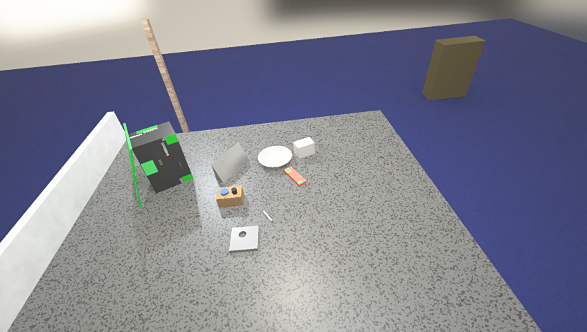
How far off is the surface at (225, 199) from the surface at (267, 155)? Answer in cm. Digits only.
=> 21
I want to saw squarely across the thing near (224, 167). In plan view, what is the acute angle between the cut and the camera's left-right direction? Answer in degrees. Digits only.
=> 34
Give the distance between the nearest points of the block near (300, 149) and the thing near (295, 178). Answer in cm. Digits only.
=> 5
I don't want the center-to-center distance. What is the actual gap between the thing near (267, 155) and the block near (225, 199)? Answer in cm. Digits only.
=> 10
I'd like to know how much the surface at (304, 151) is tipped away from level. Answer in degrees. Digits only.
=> 90
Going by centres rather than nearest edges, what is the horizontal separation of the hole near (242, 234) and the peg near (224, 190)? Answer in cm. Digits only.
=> 12
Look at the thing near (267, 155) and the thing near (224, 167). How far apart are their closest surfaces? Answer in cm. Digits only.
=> 4
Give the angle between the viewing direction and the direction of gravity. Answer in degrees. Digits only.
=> 50
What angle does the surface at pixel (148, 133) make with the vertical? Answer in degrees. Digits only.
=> 90
